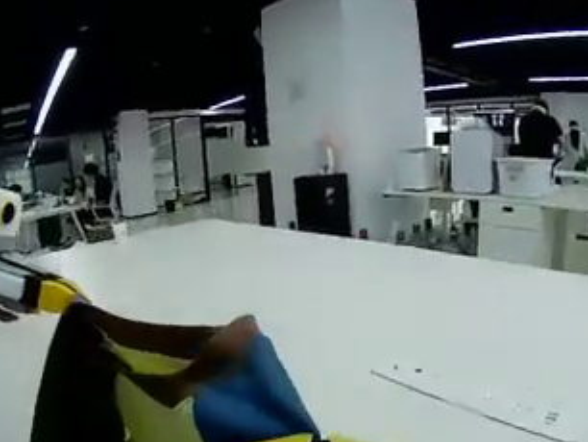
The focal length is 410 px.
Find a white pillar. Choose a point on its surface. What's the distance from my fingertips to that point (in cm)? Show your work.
Where the fingertips would meet: pixel (348, 413), depth ≈ 12.8 cm
White pillar: pixel (341, 41), depth ≈ 274.9 cm
Ahead = object depth - fingertip depth = 274.9 - 12.8 = 262.1 cm
Right of the fingertips ≈ 18.8 cm
Down from the fingertips ≈ -160.3 cm
Distance = √(ahead² + right² + down²) = √(262.1² + 18.8² + (-160.3)²) = 307.8 cm
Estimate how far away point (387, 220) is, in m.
3.13
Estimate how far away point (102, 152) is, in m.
5.87
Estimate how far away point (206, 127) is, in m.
5.88
